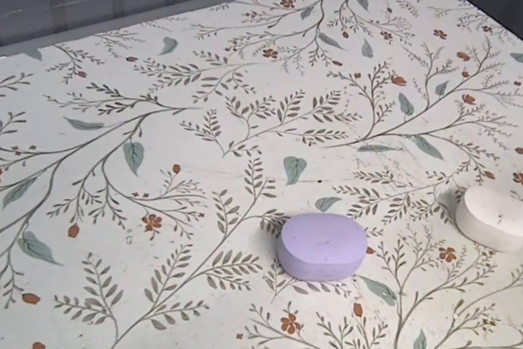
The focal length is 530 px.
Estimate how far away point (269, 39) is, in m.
0.517
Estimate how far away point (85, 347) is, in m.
0.299
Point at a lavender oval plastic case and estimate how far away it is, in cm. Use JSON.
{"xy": [322, 243], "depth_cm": 34.9}
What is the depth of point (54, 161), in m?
0.370
